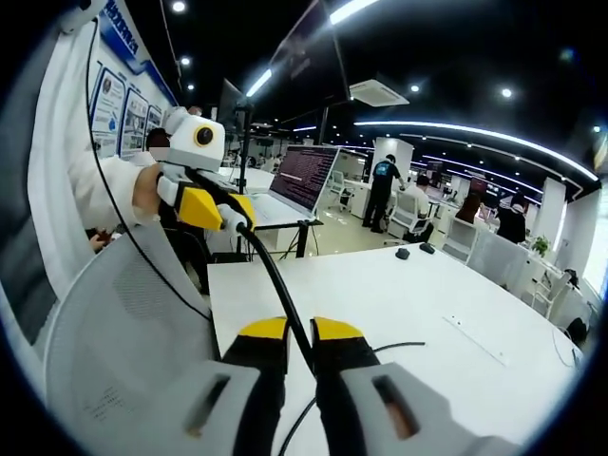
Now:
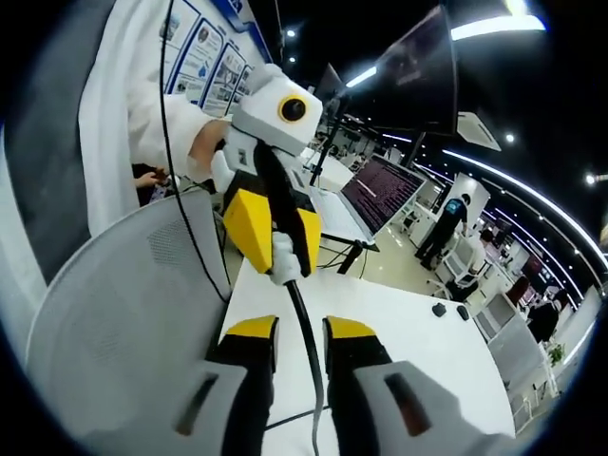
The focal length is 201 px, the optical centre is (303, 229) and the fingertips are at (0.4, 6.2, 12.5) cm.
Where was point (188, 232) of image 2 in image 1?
[149, 265]
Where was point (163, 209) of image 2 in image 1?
[119, 249]
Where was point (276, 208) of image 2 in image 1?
[214, 194]
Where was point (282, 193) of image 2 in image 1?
[215, 188]
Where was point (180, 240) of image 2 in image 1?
[145, 276]
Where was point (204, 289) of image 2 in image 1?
[185, 315]
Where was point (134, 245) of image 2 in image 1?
[102, 295]
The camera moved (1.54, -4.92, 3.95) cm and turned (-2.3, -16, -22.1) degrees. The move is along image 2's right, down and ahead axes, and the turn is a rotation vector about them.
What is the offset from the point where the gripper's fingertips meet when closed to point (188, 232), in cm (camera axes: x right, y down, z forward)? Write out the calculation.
Same point in image 1: (149, 265)
Lens distortion: too large to triangulate
Depth ≈ 26.7 cm
Right of the camera ≈ -17.4 cm
Down from the camera ≈ 0.5 cm
Offset = (right, down, depth) - fingertips = (-17.4, 0.5, 26.7) - (0.4, 6.2, 12.5) = (-17.8, -5.7, 14.2) cm
Between the fingers? no
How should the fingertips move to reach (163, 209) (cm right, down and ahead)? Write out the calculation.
Same point in image 1: (119, 249)
Lens distortion: too large to triangulate
Depth ≈ 21.3 cm
Right of the camera ≈ -18.2 cm
Down from the camera ≈ -2.5 cm
Offset = (right, down, depth) - fingertips = (-18.2, -2.5, 21.3) - (0.4, 6.2, 12.5) = (-18.6, -8.7, 8.8) cm
Between the fingers? no
